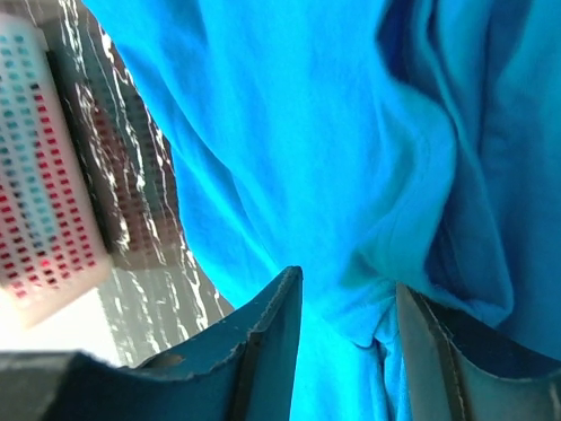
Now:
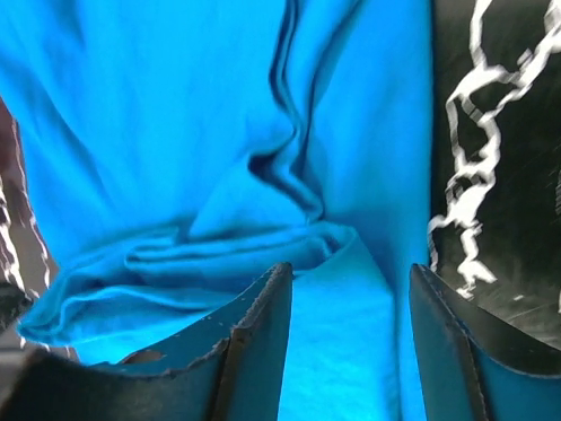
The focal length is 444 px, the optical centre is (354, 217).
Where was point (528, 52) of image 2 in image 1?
out of view
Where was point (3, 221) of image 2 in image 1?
[194, 281]
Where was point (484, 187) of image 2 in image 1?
out of view
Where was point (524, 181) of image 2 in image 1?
out of view
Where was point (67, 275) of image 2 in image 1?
hidden
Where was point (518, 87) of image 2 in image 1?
out of view
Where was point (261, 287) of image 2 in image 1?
on the gripper
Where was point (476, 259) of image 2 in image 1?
out of view
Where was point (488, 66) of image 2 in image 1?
out of view
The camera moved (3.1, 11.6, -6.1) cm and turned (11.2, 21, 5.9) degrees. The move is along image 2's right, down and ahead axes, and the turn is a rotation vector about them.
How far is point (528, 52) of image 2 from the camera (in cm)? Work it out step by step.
Match in image 1: out of view, so can't triangulate
Depth: about 15.0 cm
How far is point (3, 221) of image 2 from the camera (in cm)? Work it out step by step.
Match in image 1: (194, 281)
Lens distortion: small
With the camera's turn undone = (194, 281) rotated by (-11.2, -21, -5.9) degrees = (-33, 435)
Disparity in y = 435 - 221 = 214 px
Pixels from centre = 435 - 217 = 218 px
Depth = (focal length * move down - pixels from centre * move ahead) / disparity = (444 * 11.6 - 218 * (-6.1)) / 214 = (5150.4 - (-1329.8)) / 214 = 6480.2 / 214 = 30.3 cm
